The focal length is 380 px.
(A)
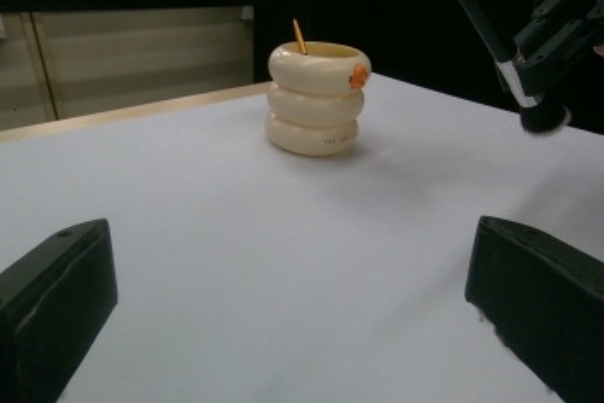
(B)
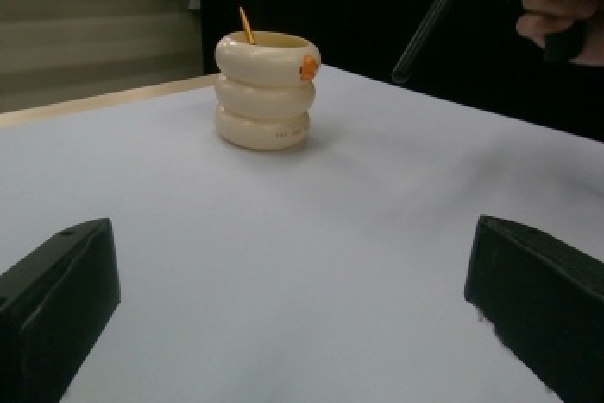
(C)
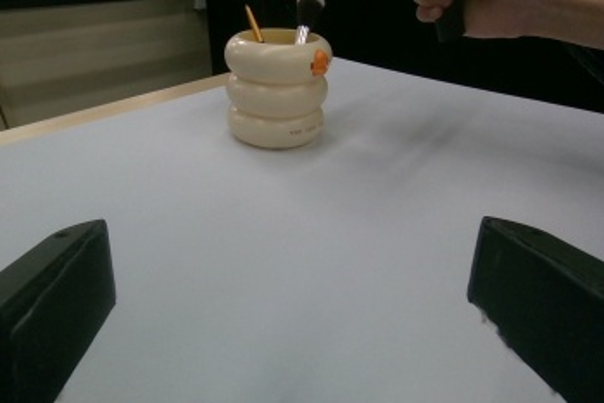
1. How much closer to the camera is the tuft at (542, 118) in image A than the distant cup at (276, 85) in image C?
9.7 centimeters
